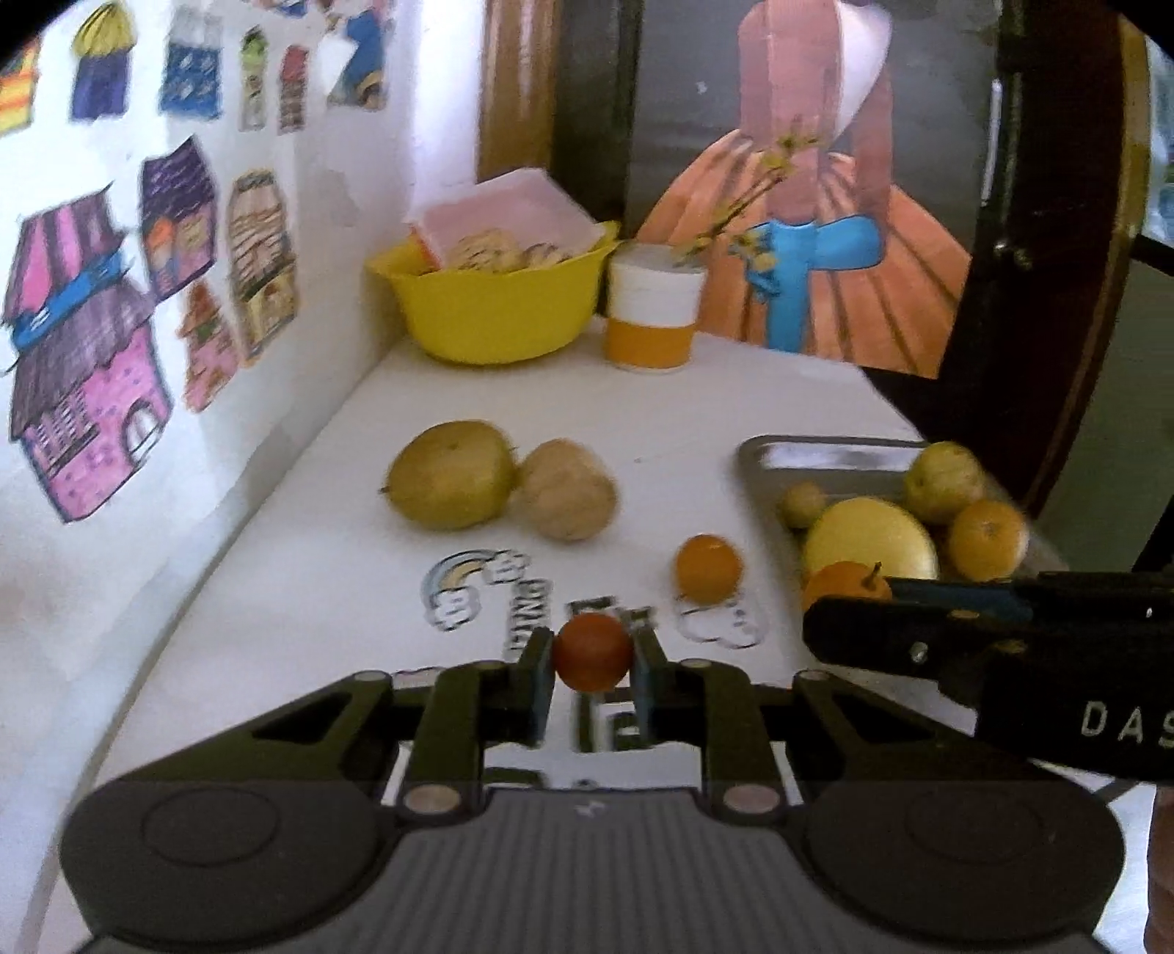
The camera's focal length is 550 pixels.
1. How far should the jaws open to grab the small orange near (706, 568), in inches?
1.2
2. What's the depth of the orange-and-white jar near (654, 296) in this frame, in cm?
42.4
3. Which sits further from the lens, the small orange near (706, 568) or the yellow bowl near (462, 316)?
yellow bowl
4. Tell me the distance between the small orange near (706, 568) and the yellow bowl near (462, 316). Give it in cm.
28.1
